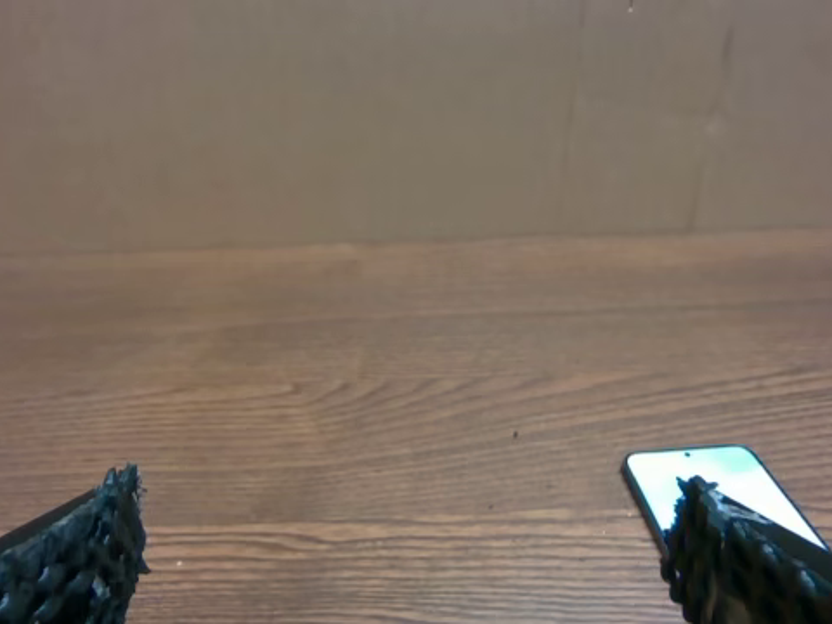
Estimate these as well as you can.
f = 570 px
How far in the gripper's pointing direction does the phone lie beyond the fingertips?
about 17.1 cm
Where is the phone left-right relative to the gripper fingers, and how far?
17.6 cm to the right
